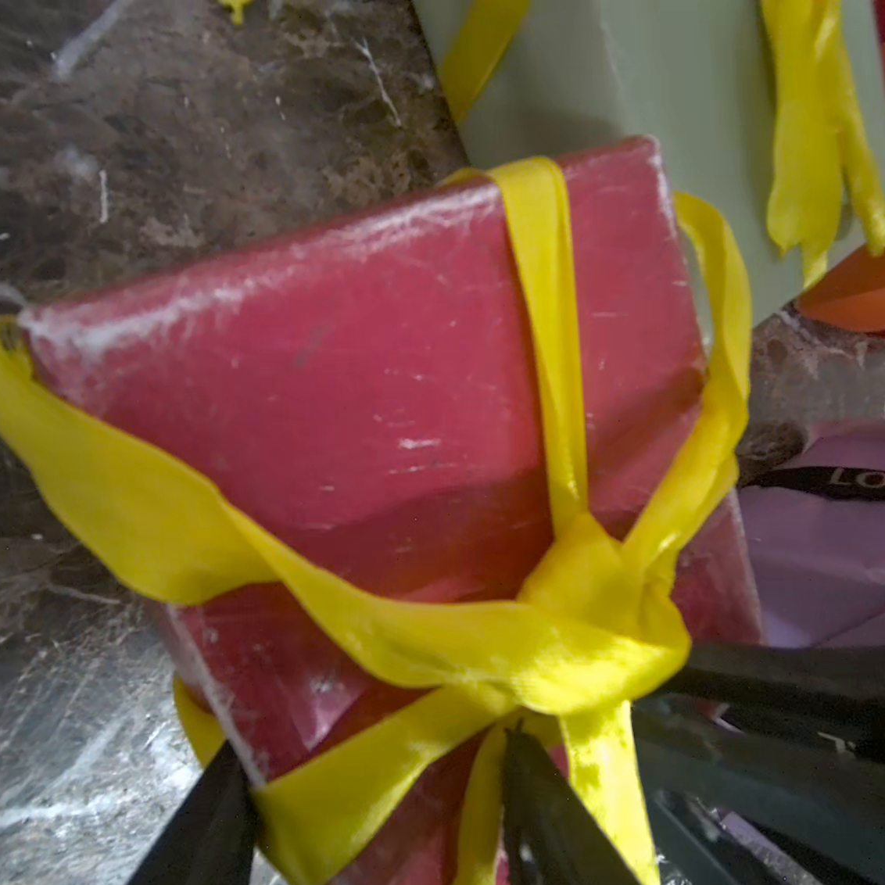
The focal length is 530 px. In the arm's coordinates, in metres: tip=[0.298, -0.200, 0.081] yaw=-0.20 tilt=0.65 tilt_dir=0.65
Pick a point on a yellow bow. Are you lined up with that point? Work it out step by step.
Yellow bow: at (559, 653)
Spot straight below the gripper: (378, 765)
Gap right in the picture ≈ 0.014 m
Gap up in the picture ≈ 0.024 m
Picture right, in the arm's axes = (cos(yaw), sin(yaw)) = (cos(-0.20), sin(-0.20)) = (0.980, -0.199)
Picture up, in the arm's axes = (-sin(yaw), cos(yaw)) = (0.199, 0.980)
Move = gap right × picture right + gap up × picture up = 0.014 × (0.980, -0.199) + 0.024 × (0.199, 0.980) = (0.018, 0.021) m
Goal = tip + move = (0.298, -0.200) + (0.018, 0.021) = (0.316, -0.179) m
Length of the move = √(0.018² + 0.021²) = 0.028 m
Lined up (within 0.02 m)? 0.028 ≥ 0.02, so no
